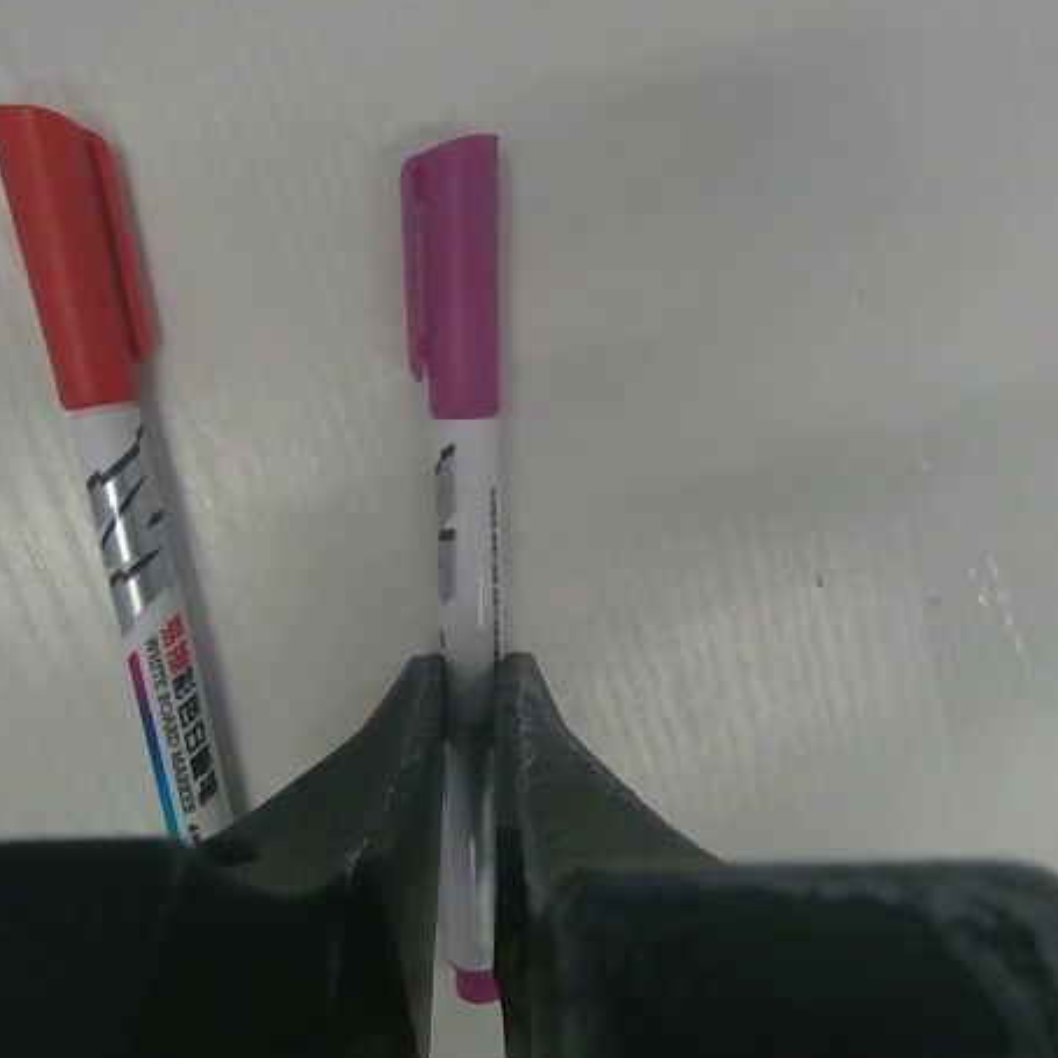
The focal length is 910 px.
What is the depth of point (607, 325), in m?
0.147
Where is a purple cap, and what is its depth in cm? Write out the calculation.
Pixel: (448, 185)
Opposite edges: (449, 143), (451, 418)
Size in pixels = √((451 - 449)² + (418 - 143)²) = 275 px
True size ≈ 3.9 cm
Depth = focal length · true size / size in pixels = 910 · 3.9 / 275 = 12.9 cm
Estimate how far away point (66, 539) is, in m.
0.139
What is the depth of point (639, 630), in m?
0.156
